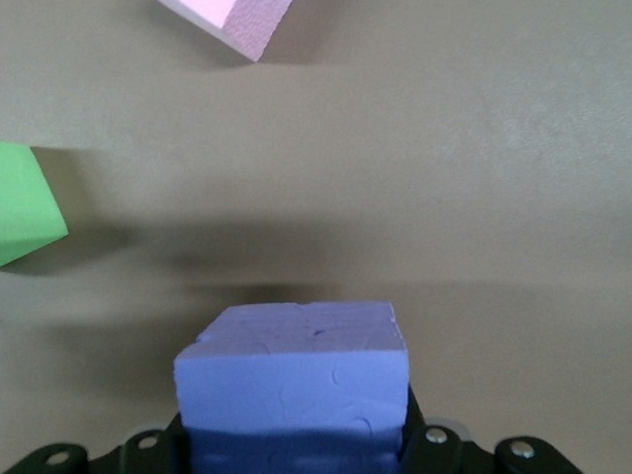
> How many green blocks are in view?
There is one green block in view.
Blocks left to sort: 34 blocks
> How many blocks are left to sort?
34 blocks
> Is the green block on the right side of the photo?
No, it is on the left side.
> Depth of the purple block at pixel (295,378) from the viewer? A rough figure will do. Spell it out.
one hundred fourteen millimetres
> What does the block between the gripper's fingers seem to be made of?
It seems to be made of foam.
